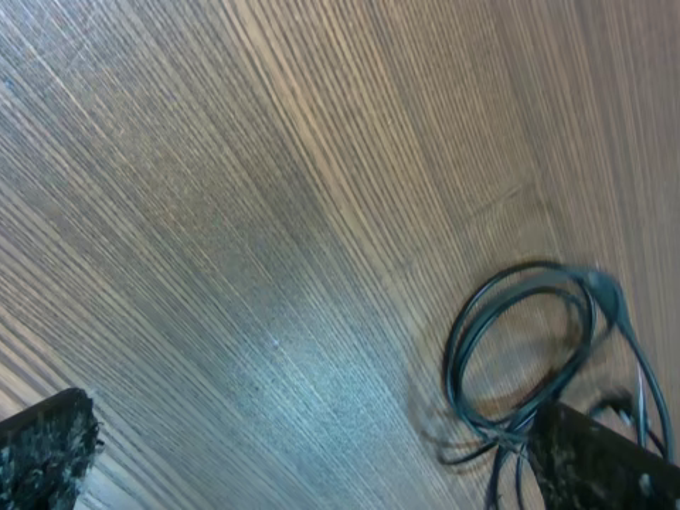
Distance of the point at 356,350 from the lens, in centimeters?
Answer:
The camera is 22.7cm from the point at 356,350.
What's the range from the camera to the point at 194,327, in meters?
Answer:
Estimated at 0.188m.
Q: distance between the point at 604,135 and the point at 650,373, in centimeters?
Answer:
Close to 20.5cm.
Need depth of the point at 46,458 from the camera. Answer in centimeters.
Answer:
7.7cm or so.
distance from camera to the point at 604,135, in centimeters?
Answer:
Estimated at 24.2cm.
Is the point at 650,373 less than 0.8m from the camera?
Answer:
yes
